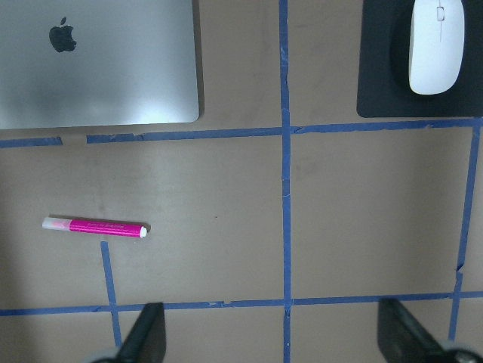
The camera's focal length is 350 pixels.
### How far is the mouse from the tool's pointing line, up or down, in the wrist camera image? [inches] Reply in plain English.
Offset is 7.4 inches up.

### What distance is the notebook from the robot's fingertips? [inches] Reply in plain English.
approx 14.4 inches

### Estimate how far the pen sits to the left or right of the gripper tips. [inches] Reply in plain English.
8.0 inches left or so.

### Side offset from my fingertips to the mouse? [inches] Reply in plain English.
Should be 8.0 inches right.

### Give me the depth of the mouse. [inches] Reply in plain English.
Close to 15.3 inches.

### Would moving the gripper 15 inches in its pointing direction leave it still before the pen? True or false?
false

